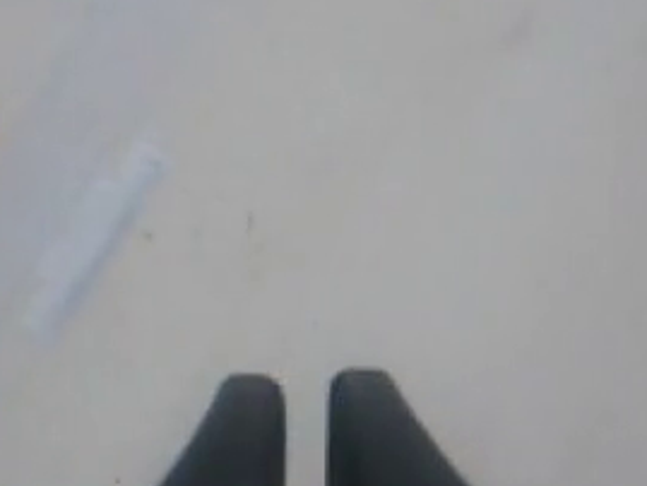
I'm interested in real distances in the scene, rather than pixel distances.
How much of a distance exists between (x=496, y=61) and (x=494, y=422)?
0.098 meters

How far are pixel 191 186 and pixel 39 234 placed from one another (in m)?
0.044

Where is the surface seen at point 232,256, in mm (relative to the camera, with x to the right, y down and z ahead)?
(-25, 4, 320)

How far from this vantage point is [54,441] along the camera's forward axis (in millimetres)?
315

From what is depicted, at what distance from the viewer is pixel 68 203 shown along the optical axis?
1.068ft

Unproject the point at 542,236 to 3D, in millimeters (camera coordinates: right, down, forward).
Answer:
(58, -2, 316)

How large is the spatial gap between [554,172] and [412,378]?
0.221 ft

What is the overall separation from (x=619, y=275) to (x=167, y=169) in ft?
0.410

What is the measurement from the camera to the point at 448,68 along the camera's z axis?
0.325 metres

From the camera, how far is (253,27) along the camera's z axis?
0.331 metres

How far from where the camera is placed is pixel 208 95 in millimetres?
328

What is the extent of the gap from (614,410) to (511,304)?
0.038 metres

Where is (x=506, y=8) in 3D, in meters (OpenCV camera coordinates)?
(0.050, -0.065, 0.327)

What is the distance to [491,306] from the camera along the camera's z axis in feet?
1.030

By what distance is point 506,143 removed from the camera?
321 millimetres

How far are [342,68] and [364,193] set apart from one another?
0.036 metres

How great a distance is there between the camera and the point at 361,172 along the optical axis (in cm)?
32.2

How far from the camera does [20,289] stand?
32.2cm
